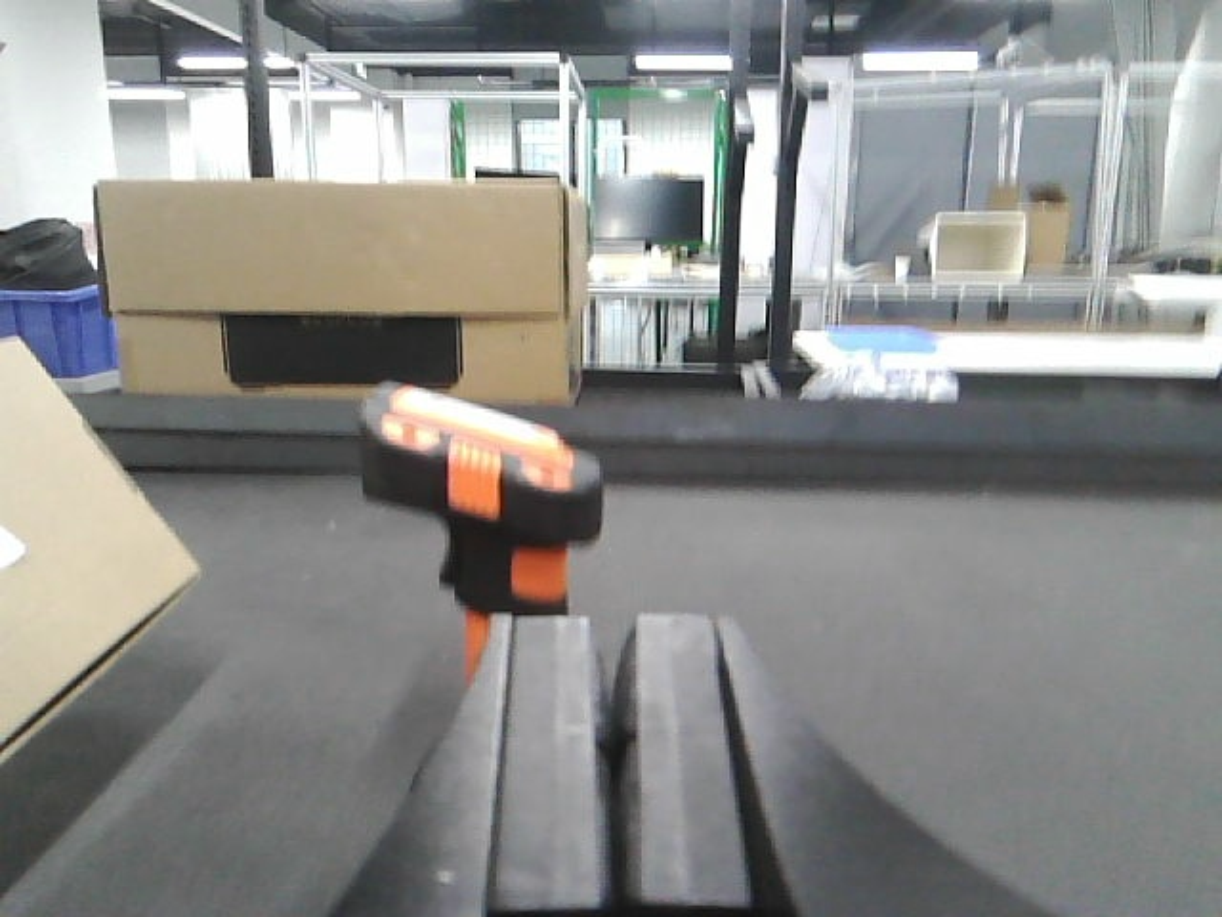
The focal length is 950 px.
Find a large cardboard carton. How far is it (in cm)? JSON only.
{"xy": [277, 287], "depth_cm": 97.3}
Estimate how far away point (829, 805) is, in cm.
8.2
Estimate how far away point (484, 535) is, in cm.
39.4
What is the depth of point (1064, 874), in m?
0.39
